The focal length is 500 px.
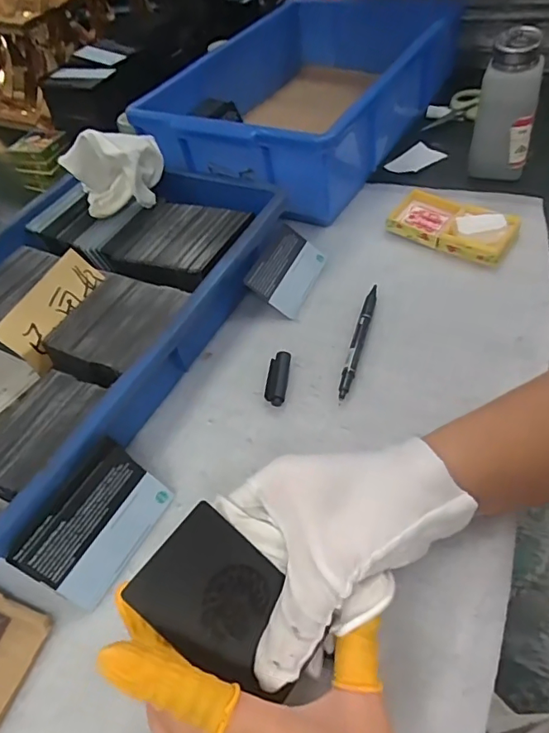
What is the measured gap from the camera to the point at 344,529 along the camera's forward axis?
8.85 inches

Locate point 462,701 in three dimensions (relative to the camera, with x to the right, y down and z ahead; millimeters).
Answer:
(96, 170, 254)

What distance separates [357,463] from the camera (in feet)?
0.799

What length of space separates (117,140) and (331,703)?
0.437 m

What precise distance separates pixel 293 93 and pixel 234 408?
509 mm

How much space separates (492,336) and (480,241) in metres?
0.094

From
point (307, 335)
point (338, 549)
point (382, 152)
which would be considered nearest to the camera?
point (338, 549)

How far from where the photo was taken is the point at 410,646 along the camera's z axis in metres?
0.270

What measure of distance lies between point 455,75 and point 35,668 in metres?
0.773

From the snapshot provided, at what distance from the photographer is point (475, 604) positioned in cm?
27.9

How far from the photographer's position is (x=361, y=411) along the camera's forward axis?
36.6 cm

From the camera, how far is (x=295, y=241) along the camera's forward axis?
1.508 ft

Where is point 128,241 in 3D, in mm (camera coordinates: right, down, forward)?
(-128, -109, 437)

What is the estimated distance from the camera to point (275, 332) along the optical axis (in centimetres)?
41.7

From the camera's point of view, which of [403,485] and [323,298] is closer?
[403,485]

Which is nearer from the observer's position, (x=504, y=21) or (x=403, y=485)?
(x=403, y=485)

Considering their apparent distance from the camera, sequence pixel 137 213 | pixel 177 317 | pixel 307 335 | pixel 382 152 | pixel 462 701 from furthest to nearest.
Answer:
pixel 382 152, pixel 137 213, pixel 307 335, pixel 177 317, pixel 462 701

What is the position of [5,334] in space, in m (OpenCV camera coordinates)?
(-0.196, -0.023, 0.364)

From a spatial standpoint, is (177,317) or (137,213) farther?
(137,213)

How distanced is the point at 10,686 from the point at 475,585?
27.0 centimetres

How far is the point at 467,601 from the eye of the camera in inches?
11.06

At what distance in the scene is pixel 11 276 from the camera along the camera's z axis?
1.425 feet

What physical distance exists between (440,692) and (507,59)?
0.480 metres
